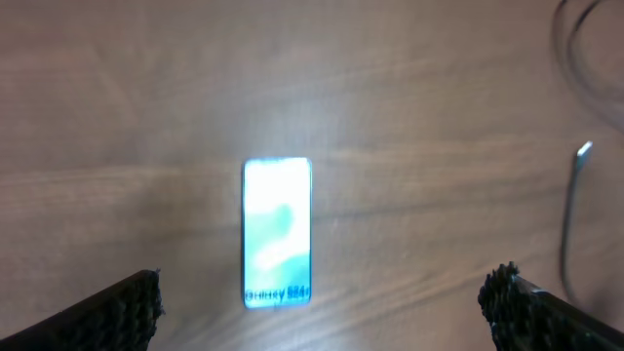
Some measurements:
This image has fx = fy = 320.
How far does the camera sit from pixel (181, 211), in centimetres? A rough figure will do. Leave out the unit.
33
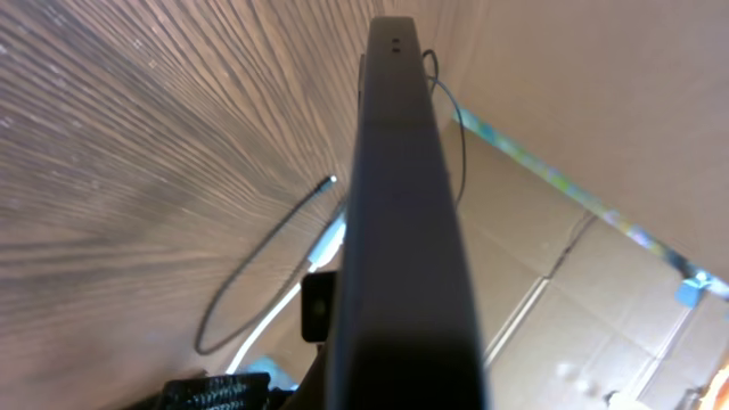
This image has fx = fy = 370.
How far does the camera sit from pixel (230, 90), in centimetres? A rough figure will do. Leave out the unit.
23
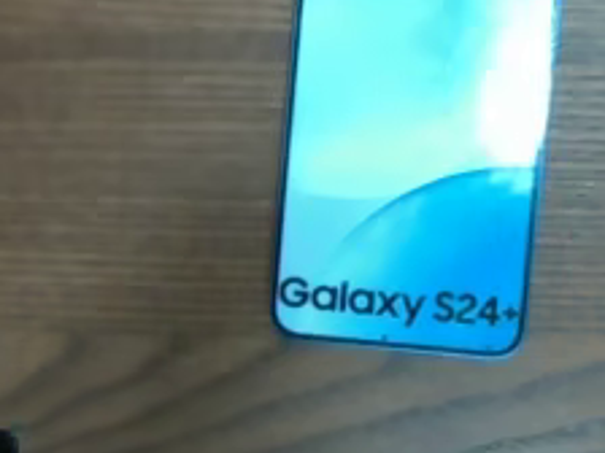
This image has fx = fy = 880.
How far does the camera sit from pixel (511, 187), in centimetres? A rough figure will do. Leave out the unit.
25
